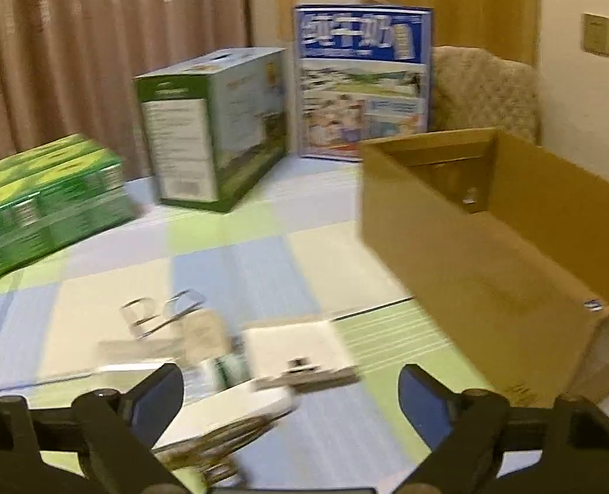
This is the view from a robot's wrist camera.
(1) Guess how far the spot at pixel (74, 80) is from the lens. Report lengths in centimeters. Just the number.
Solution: 128.8
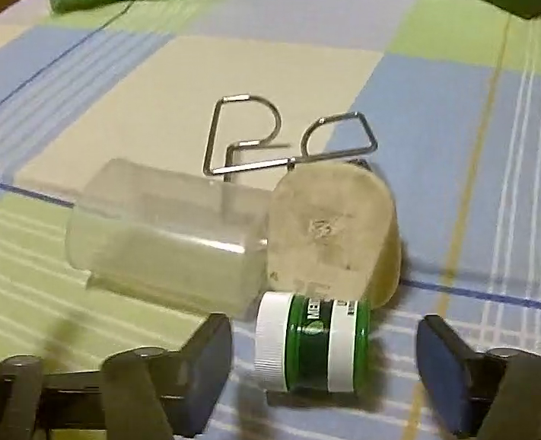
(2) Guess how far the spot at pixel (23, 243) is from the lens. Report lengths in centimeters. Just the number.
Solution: 24.3
